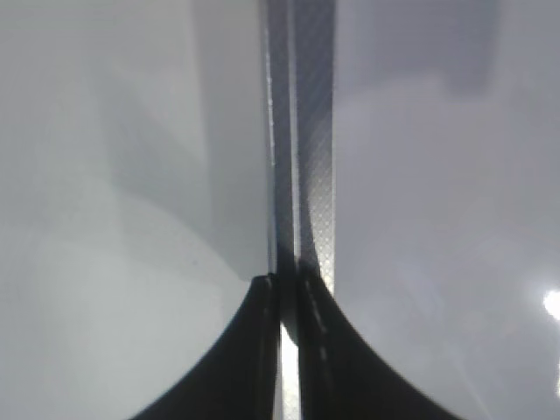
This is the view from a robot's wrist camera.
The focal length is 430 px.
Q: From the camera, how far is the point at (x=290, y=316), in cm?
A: ~12.1 centimetres
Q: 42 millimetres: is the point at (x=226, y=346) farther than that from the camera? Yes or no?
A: yes
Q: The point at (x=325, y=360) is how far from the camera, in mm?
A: ~77 millimetres
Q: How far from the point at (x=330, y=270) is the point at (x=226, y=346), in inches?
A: ~1.7 inches
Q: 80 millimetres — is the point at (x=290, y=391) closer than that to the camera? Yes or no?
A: no
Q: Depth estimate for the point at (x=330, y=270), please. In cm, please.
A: ~11.8 centimetres
